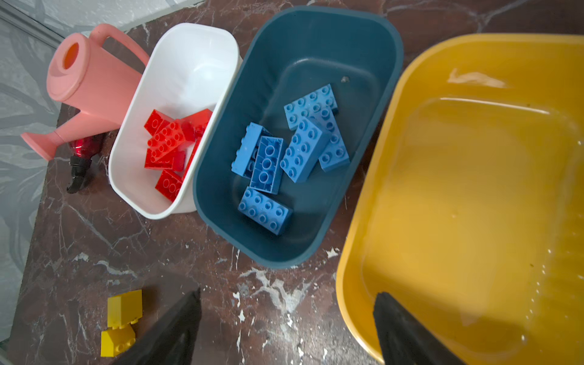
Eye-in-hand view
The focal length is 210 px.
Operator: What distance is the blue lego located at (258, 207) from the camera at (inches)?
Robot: about 10.0 in
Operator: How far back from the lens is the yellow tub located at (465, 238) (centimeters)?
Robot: about 19.1 cm
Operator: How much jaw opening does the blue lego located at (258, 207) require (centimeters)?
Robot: about 3.1 cm
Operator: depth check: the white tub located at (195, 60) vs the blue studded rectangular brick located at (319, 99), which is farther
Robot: the white tub
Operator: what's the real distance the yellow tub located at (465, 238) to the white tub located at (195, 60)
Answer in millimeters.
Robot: about 420 mm
